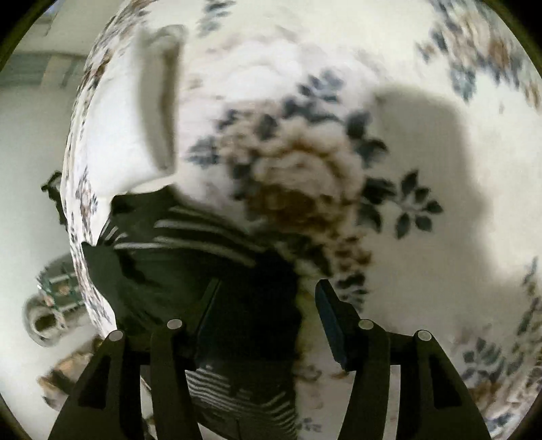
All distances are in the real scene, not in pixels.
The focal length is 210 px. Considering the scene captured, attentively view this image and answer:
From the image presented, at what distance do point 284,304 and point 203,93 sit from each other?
27.0 centimetres

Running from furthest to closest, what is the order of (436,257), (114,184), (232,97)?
(114,184) > (232,97) > (436,257)

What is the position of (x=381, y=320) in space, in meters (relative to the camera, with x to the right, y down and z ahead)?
(0.110, 0.091, 0.171)

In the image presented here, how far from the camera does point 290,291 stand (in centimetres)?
20.7

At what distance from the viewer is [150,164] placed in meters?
0.220

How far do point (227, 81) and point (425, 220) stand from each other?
10.09 inches

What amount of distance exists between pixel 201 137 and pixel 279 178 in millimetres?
116

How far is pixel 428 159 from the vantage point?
134 millimetres

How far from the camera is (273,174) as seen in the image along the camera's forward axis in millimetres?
201

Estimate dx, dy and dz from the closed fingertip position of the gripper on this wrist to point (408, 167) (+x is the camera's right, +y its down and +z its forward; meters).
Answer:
(0.117, -0.089, 0.015)

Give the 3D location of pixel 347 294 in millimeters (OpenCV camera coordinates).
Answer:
(75, 63, 186)

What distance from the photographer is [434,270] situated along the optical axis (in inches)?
5.66

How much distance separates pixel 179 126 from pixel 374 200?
252 millimetres

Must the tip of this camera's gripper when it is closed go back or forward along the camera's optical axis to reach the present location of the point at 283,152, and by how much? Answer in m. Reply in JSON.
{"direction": "forward", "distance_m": 0.063}

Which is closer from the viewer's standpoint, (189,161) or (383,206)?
(383,206)

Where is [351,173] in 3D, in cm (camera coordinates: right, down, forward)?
(7.2, -4.9, 16.9)

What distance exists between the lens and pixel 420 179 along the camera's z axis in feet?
0.462

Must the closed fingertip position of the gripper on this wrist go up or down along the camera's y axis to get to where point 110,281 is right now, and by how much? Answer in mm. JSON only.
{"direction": "down", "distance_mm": 79}

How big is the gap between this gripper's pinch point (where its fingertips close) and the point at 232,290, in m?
0.093

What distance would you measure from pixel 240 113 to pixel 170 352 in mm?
223

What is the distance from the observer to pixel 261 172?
20.6cm

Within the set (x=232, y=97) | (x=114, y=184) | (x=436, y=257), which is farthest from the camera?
(x=114, y=184)

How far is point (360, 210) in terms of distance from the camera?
0.171 m

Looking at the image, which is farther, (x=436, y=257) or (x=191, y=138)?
(x=191, y=138)

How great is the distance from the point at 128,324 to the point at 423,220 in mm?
525

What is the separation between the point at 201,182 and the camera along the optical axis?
0.782ft

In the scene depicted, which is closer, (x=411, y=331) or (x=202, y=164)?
(x=411, y=331)
